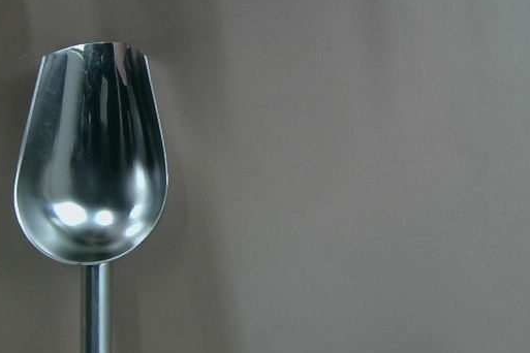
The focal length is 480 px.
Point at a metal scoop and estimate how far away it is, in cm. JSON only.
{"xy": [91, 183], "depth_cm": 31.6}
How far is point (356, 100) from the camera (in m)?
0.352
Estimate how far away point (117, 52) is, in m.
0.335
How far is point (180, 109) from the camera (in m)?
0.349
